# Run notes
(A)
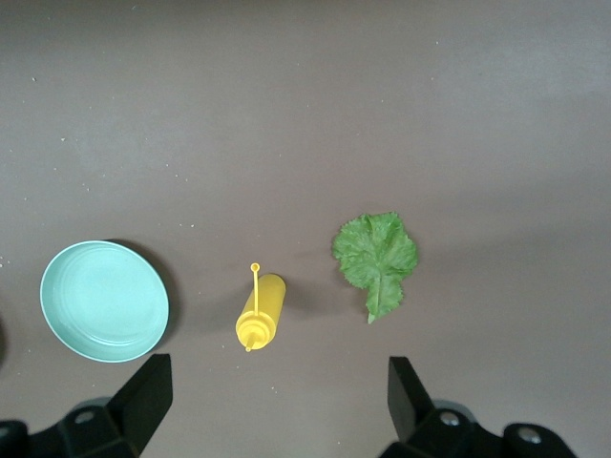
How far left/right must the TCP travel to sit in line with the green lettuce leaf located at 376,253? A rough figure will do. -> Roughly 0.12 metres right for the green lettuce leaf located at 376,253.
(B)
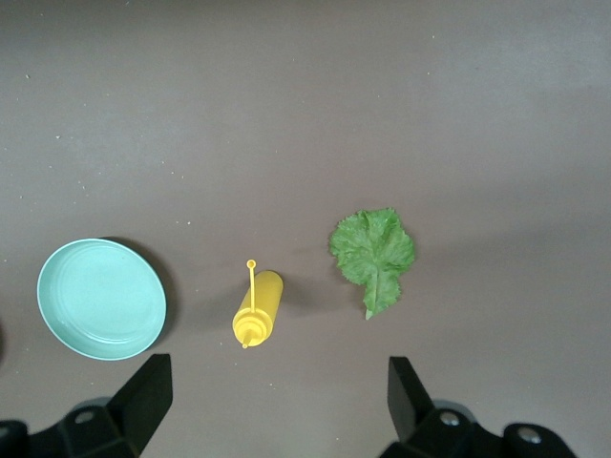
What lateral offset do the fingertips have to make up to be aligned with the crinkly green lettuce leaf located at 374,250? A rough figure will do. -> About 0.11 metres right.
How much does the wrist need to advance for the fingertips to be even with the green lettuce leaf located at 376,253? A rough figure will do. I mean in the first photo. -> 0.38 metres along the approach axis.
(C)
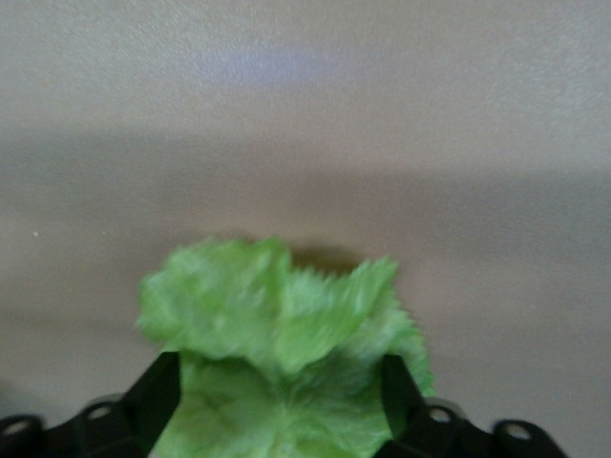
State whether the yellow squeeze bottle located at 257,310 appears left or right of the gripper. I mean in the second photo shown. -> Left!
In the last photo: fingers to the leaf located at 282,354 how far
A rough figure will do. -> The fingertips are 0.05 metres from the leaf located at 282,354.
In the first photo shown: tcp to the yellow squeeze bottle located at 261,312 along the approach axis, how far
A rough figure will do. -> Something like 0.13 metres.
